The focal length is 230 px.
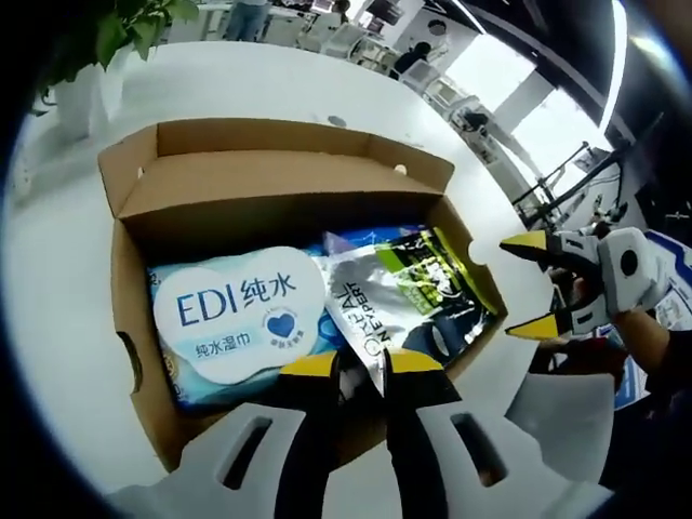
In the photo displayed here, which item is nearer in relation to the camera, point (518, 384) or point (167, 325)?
point (167, 325)

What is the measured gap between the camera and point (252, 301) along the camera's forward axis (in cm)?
12.1

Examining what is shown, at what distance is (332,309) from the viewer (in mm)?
146

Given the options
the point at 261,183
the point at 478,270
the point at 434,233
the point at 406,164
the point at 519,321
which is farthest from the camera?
the point at 519,321

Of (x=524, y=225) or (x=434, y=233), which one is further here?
(x=524, y=225)

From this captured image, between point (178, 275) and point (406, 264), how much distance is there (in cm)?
17.5

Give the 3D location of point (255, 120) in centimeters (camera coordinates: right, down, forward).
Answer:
(-11.5, -15.0, 21.4)

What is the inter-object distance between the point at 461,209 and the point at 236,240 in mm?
442

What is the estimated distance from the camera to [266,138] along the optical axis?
23.6cm

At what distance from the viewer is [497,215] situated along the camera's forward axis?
0.567 metres

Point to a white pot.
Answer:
(81, 76)

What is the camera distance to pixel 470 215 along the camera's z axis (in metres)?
0.463

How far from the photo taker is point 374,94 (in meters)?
0.593

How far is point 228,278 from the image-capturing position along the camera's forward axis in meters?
0.120

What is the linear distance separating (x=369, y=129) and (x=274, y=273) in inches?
16.06

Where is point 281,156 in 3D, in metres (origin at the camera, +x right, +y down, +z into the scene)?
(-0.082, -0.105, 0.229)

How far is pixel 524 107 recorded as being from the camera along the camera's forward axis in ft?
9.769

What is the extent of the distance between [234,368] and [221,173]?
138mm
